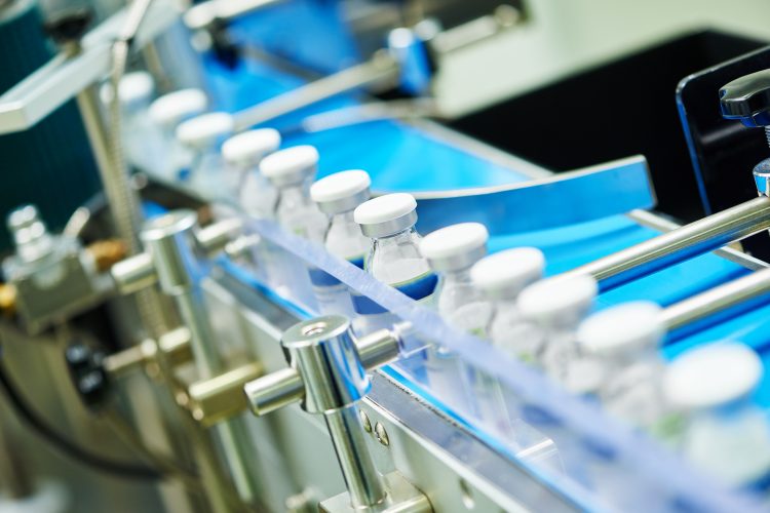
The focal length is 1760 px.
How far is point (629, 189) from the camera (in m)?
0.514
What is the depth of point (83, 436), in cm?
74.8
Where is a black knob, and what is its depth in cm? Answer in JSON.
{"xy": [87, 373], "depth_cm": 62.7}
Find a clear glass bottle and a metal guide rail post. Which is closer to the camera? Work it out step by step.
Clear glass bottle: at (463, 317), depth ≈ 43.3 cm
Metal guide rail post: at (192, 309), depth ≈ 57.9 cm
Comparison: 43.3 < 57.9
Closer: clear glass bottle
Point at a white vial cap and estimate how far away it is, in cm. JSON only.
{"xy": [622, 328], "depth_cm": 38.8}
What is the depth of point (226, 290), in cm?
59.2
